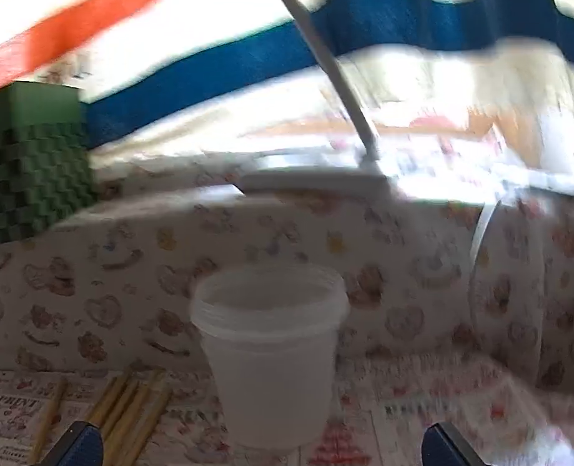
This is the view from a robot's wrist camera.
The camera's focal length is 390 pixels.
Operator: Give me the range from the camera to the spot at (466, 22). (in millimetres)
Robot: around 286mm
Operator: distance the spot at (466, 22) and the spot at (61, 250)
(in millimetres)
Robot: around 407mm
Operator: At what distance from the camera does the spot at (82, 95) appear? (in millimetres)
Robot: around 350mm
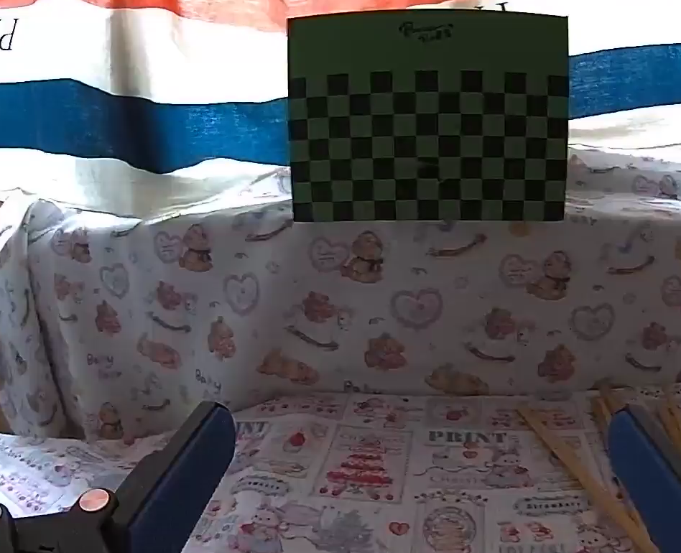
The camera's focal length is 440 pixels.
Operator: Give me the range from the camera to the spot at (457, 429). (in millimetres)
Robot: around 281mm
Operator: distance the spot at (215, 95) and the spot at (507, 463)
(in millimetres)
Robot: around 331mm
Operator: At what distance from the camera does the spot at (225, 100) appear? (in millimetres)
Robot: around 315mm
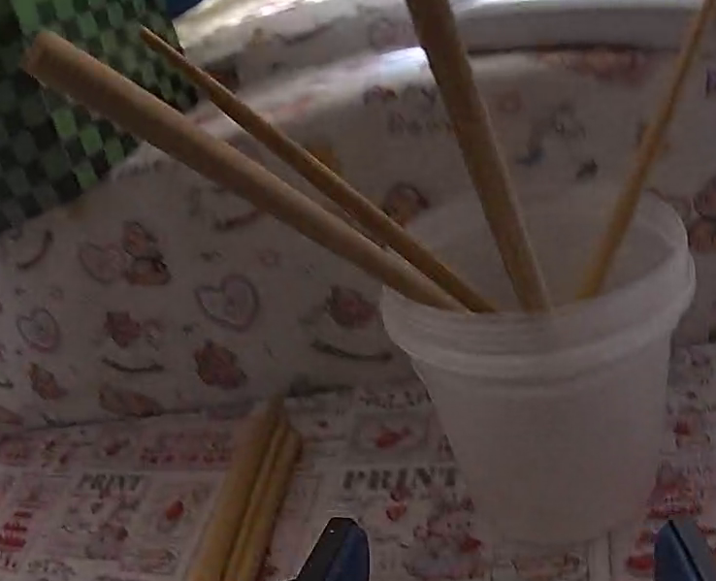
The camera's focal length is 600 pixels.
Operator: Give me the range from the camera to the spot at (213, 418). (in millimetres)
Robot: around 318mm
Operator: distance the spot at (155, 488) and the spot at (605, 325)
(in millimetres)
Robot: around 243mm
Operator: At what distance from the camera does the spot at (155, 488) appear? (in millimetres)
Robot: around 286mm
